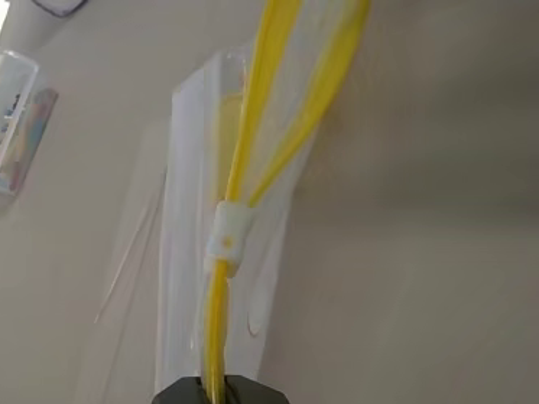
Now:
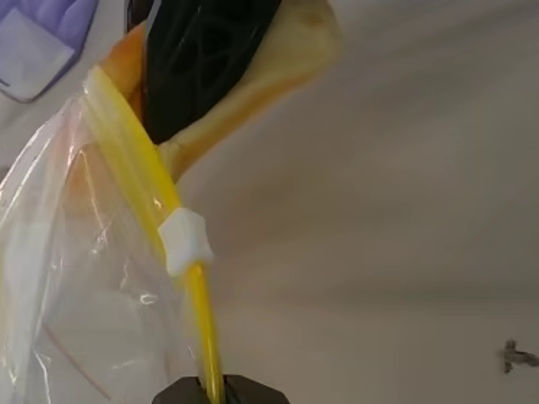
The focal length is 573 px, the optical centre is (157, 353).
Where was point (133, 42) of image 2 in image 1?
out of view
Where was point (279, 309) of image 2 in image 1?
[438, 224]
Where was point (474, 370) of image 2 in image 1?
out of view
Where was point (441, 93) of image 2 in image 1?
out of view
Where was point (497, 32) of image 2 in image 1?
out of view
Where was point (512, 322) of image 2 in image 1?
out of view
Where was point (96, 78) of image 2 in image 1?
out of view
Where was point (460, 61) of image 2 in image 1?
out of view
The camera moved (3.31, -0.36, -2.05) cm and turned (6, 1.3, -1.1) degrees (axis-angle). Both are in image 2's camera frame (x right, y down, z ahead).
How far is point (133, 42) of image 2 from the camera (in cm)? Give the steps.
Same point in image 1: out of view, so can't triangulate
Depth ≈ 13.5 cm
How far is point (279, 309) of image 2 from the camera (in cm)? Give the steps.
Same point in image 1: (438, 224)
Lens distortion: small
Corrected for the turn = (438, 224) rotated by (-6, -1.3, 1.1) degrees = (419, 292)
Parallax in x = 419 − 279 = 140 px
Pixels from centre = 419 − 157 = 262 px
Depth = (focal length × move right − pixels from centre × move ahead) ÷ parallax = (573 × 3.31 − 262 × (-2.05)) ÷ 140 = (1896.63 − (-537.1)) ÷ 140 = 2433.73 ÷ 140 = 17.4 cm
